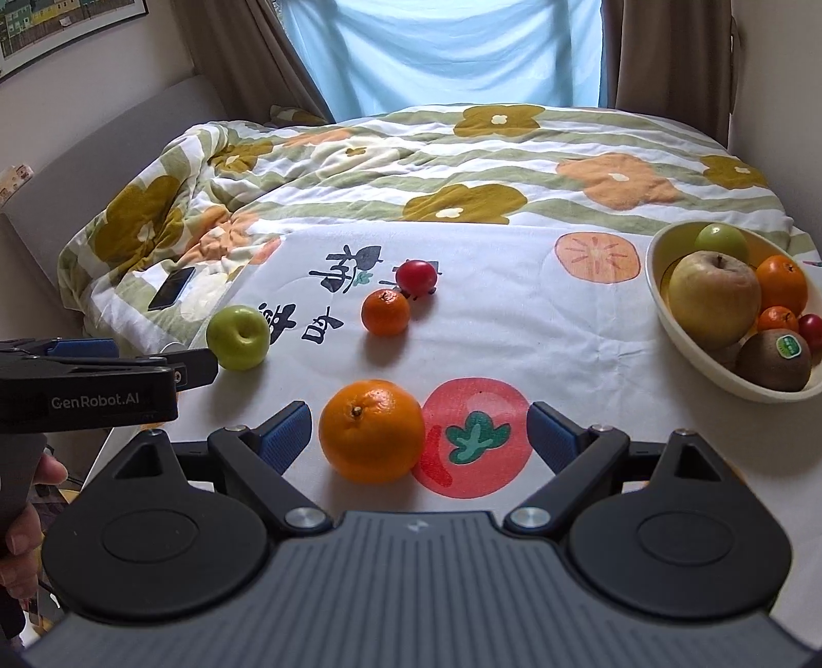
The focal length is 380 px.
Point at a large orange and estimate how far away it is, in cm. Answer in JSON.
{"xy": [372, 431], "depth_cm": 18.7}
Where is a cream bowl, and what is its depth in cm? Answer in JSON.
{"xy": [668, 329], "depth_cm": 22.0}
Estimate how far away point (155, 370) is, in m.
0.121
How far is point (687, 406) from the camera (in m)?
0.200
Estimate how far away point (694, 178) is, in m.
0.703
